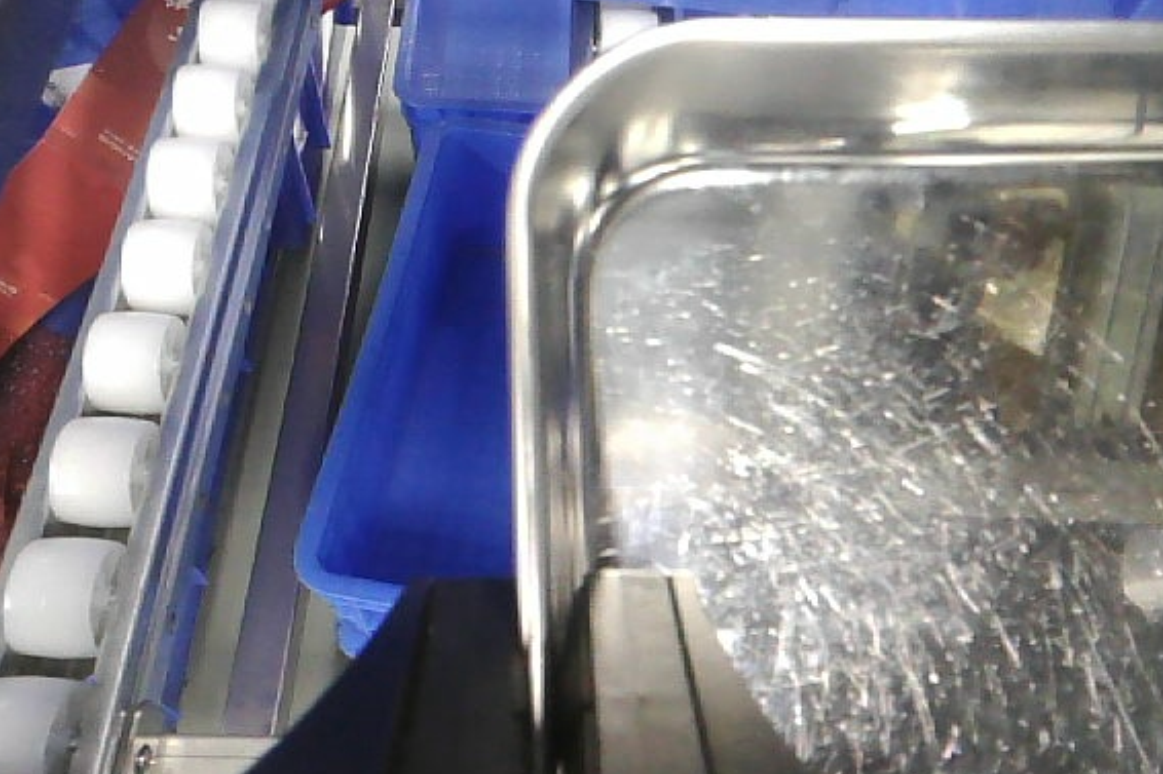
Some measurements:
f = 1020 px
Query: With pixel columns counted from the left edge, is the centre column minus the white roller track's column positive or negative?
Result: positive
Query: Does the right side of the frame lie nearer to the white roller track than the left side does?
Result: no
